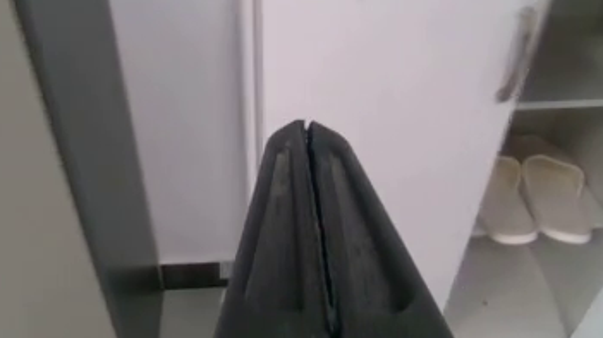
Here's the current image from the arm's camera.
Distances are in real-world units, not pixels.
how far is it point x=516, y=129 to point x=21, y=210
67.5cm
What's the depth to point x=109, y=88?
63.7cm
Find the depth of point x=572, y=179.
76.3cm
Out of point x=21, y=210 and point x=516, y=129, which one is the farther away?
point x=516, y=129
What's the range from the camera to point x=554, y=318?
85.5cm
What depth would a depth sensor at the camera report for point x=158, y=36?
70.2cm
